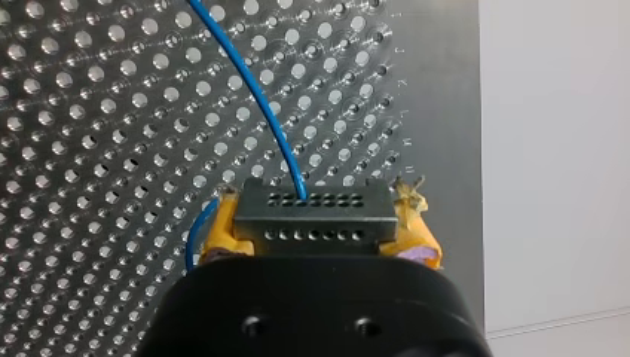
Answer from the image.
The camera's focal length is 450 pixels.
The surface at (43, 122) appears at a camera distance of 287 mm.
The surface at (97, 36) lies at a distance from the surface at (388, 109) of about 195 mm.
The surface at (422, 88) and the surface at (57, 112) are 241 mm apart.
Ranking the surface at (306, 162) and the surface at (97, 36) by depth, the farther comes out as the surface at (306, 162).
